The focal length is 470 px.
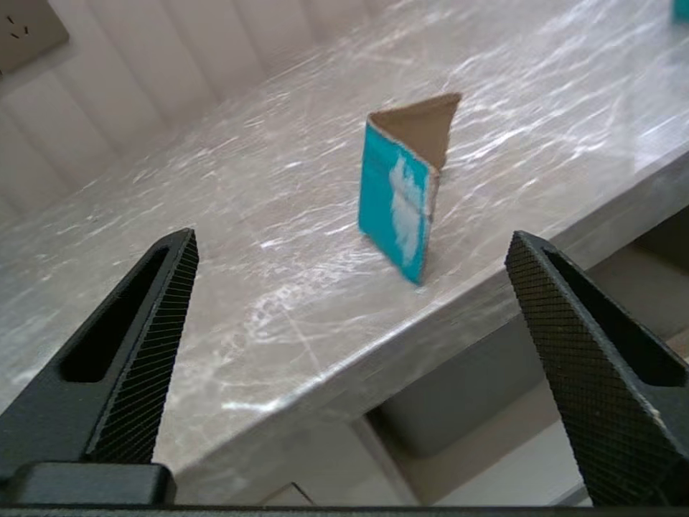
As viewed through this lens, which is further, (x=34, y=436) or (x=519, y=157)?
(x=519, y=157)

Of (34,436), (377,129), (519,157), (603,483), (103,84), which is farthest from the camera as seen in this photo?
(103,84)

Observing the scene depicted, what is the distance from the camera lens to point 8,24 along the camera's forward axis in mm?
436

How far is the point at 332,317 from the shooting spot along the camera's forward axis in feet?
0.764

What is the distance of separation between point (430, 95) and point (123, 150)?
0.383m

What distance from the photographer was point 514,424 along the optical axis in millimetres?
589

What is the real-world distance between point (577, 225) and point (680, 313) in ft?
1.697

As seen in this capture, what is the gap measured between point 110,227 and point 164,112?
185 millimetres

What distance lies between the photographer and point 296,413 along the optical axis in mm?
209

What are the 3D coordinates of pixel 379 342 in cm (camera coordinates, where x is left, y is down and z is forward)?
(-1.5, 3.8, 21.0)

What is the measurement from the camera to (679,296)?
0.635m

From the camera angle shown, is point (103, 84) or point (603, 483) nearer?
point (603, 483)

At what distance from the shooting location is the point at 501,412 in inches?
23.84

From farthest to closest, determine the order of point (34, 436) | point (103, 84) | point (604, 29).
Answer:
point (103, 84)
point (604, 29)
point (34, 436)

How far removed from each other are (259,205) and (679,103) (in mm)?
260

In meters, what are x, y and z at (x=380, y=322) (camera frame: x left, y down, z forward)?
(-0.016, 0.030, 0.219)

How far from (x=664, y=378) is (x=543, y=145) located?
21.2 cm

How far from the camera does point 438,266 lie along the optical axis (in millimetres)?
231

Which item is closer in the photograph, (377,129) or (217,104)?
(377,129)

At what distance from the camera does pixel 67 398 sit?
6.7 cm

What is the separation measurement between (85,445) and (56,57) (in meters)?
0.546

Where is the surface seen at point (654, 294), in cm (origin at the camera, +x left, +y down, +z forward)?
(-41.5, 4.8, 64.9)

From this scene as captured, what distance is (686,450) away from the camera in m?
0.065
